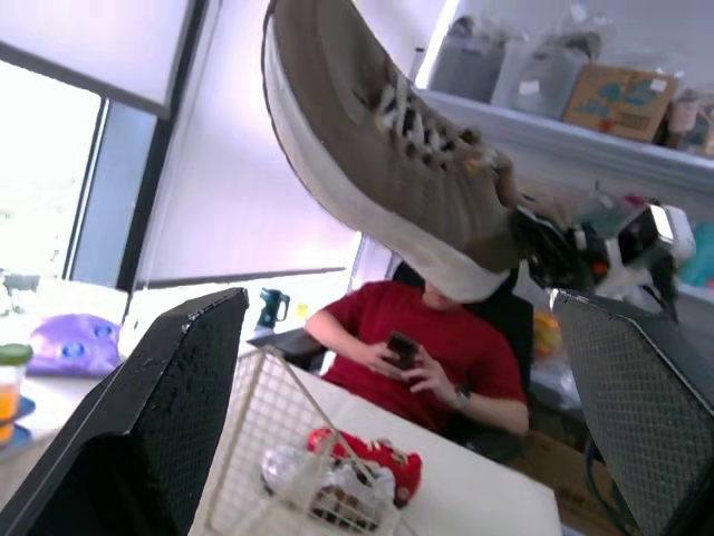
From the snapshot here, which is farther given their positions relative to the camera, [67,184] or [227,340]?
[67,184]

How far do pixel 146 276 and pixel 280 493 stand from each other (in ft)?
2.510

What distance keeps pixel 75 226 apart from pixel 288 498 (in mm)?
883

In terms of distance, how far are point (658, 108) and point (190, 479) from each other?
151.3cm

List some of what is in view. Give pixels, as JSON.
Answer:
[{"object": "red shirt", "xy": [474, 363]}]

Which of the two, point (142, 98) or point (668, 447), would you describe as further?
point (142, 98)

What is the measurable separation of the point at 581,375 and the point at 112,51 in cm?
107.1

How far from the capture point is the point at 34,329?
0.604 m

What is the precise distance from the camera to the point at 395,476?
564mm

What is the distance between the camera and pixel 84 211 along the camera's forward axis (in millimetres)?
1039

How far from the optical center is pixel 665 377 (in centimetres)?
6.6

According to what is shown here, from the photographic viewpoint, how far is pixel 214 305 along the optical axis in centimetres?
8.4

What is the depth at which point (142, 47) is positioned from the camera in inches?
36.29

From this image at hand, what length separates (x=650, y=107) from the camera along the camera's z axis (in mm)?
1218

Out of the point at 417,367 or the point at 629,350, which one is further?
the point at 417,367

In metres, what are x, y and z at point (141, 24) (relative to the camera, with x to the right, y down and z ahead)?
(-0.449, -0.513, 0.903)

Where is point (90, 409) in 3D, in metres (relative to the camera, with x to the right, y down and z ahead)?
(-0.038, 0.020, 0.062)

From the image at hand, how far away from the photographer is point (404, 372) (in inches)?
39.37
